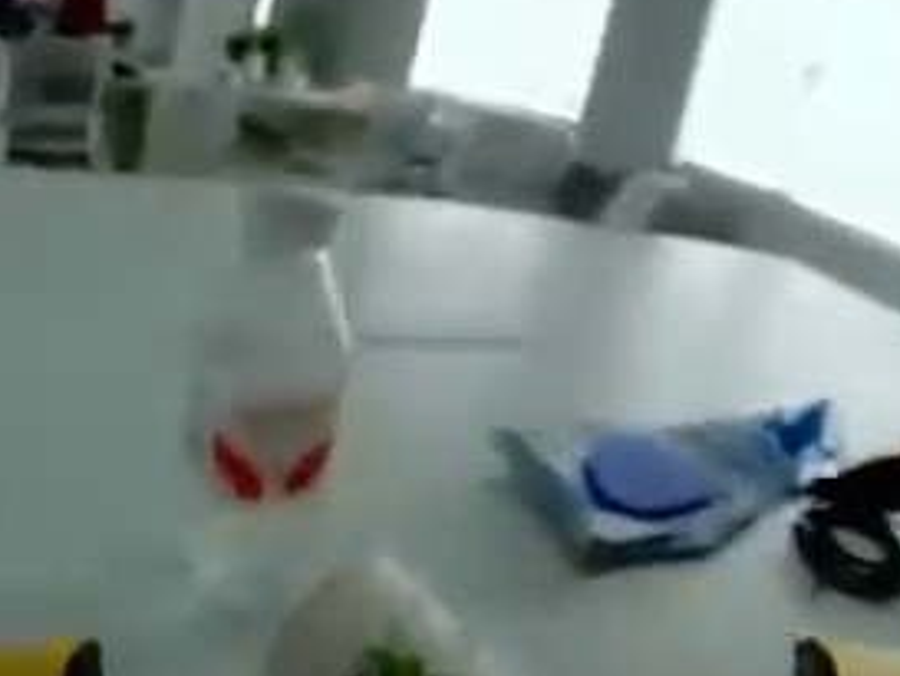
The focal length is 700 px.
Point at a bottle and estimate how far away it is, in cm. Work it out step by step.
Location: (271, 341)
Endpoints: (199, 339), (350, 353)
Size in pixels = √((350 - 199)² + (353 - 339)²) = 152 px
Physical size ≈ 5.5 cm
Depth = focal length · physical size / size in pixels = 700 · 5.5 / 152 = 25.3 cm
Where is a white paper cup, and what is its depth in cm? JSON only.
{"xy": [374, 667], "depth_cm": 20.3}
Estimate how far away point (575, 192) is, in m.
2.841
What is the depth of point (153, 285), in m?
0.596
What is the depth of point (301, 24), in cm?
551.4
